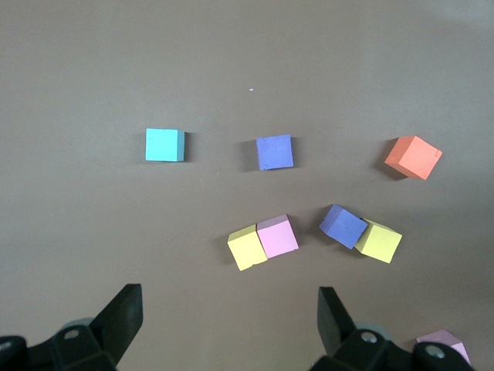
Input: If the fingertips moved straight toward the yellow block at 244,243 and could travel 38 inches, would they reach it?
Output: yep
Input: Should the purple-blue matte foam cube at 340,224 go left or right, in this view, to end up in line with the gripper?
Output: left
